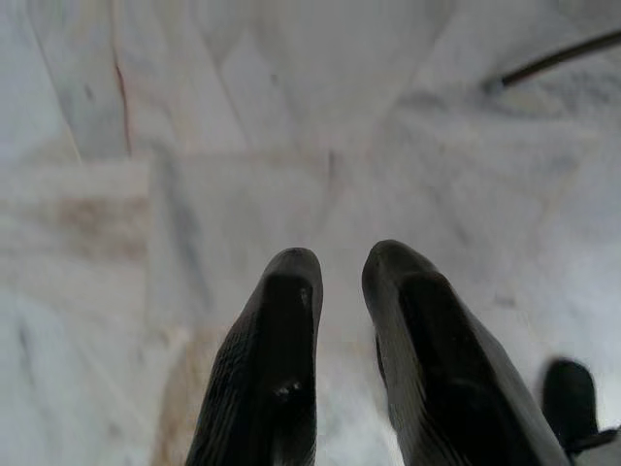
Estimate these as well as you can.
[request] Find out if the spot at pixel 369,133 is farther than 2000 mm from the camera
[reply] No.
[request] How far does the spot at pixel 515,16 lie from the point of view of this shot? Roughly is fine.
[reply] 770 mm.
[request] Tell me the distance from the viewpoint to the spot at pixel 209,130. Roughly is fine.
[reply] 797 mm.
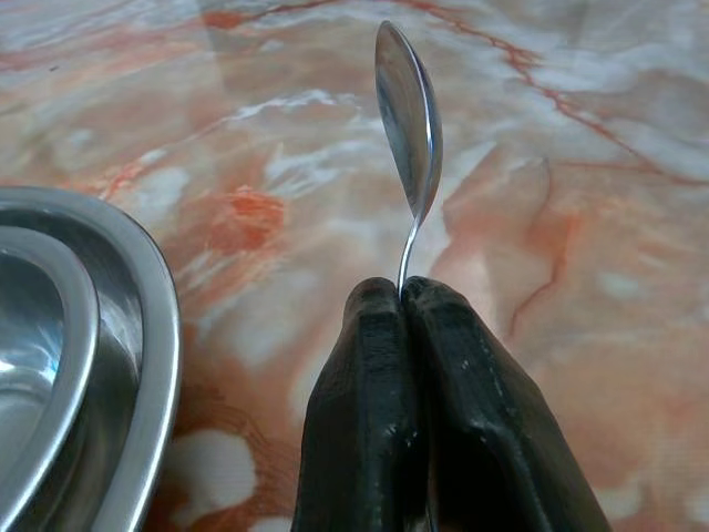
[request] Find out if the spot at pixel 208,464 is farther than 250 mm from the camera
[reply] No.
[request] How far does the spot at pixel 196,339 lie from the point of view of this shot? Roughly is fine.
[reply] 149 mm.
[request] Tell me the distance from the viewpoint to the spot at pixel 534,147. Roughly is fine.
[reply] 203 mm.
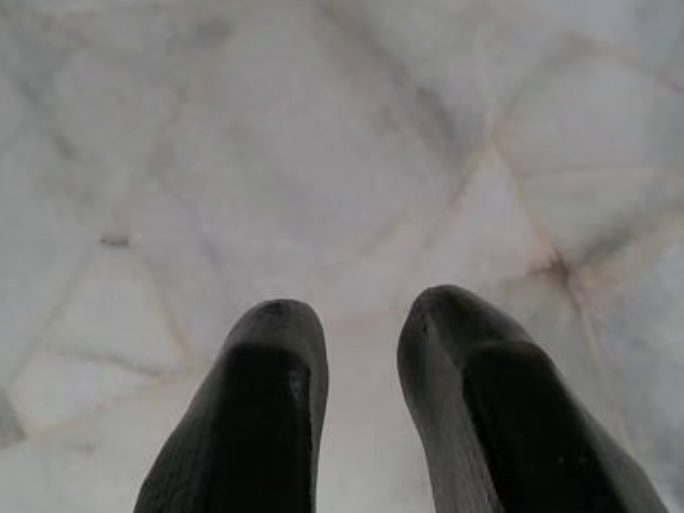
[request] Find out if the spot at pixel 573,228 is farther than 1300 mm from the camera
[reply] No.
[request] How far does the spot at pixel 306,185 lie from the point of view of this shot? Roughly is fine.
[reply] 757 mm.
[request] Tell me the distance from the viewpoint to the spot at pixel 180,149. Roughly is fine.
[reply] 792 mm.
